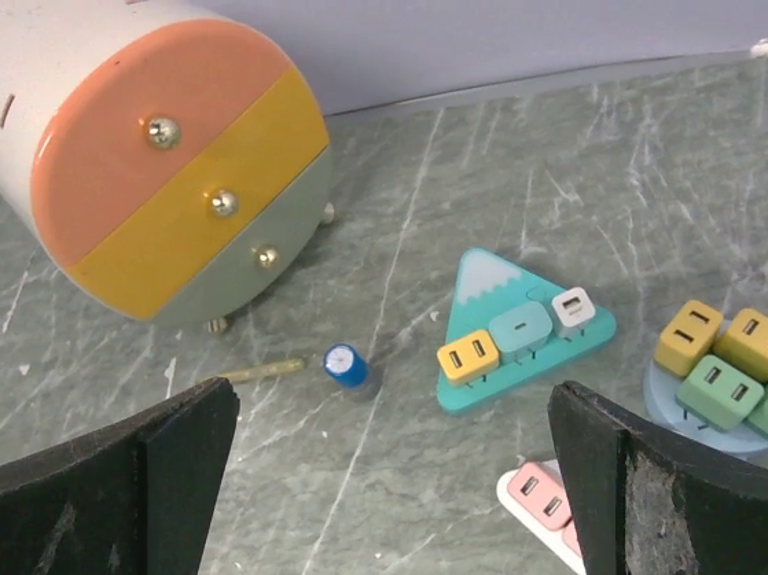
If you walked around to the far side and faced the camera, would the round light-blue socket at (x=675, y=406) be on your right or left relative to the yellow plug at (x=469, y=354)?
left
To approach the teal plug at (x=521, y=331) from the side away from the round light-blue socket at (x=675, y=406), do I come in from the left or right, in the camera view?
left
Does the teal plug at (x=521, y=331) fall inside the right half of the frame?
yes
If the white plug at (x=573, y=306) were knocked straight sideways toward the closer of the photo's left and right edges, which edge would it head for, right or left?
right
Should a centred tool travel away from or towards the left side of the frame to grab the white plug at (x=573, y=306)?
away from
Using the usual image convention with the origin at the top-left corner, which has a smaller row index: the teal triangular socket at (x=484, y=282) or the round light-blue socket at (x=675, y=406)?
the teal triangular socket
